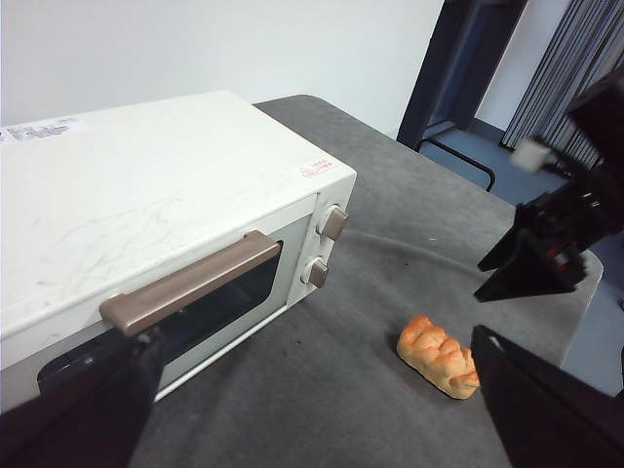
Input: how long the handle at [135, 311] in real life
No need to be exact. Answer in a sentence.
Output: It measures roughly 13 centimeters.
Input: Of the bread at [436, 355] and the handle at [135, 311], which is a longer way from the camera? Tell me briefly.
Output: Farther: the bread
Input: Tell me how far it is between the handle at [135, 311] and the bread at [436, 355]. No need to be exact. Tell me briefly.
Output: Estimated: 36 centimeters.
